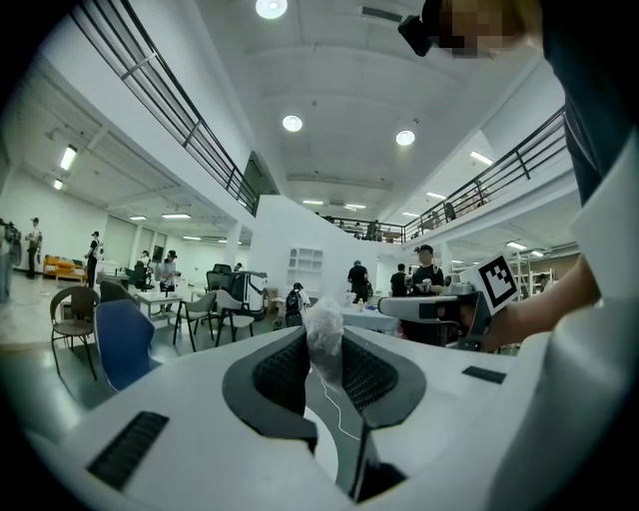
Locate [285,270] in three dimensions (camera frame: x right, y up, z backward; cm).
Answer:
(-110.4, -59.7, -459.3)

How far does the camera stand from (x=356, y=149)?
5402mm

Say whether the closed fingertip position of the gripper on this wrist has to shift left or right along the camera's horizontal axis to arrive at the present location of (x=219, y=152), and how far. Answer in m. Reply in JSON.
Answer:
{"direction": "left", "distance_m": 2.546}

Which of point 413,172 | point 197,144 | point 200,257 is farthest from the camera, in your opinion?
point 200,257

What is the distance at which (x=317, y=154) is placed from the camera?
19.533 ft

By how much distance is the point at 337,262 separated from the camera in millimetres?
4754

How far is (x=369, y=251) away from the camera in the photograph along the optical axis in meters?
4.984

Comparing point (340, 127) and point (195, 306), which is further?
point (340, 127)

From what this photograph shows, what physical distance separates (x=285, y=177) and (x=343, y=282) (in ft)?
21.062

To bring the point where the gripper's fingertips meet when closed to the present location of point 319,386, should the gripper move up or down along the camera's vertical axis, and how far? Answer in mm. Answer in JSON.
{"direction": "down", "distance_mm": 1462}

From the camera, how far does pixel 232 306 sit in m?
2.033

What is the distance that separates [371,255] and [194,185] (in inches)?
202.64

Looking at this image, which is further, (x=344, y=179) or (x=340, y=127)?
(x=344, y=179)

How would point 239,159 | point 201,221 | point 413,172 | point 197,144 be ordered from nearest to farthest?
1. point 197,144
2. point 239,159
3. point 201,221
4. point 413,172

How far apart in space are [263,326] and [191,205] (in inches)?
152.96

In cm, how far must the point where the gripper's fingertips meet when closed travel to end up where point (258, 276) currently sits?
375.5

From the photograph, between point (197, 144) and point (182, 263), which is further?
point (182, 263)

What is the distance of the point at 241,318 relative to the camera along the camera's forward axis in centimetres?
195.3

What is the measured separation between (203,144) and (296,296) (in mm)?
3864

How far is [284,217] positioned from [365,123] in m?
4.385

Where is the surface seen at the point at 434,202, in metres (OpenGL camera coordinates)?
(6.714, 2.932, -7.351)

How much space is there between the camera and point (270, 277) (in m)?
4.535

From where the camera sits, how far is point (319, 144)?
5372 mm

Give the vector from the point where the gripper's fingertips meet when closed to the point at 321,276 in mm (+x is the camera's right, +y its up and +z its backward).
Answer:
(41, -727, -4504)

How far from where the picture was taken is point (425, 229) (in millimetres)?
5506

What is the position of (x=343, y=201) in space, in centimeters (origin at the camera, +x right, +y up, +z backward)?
(154.2, 334.0, -950.0)

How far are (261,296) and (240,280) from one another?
664 mm
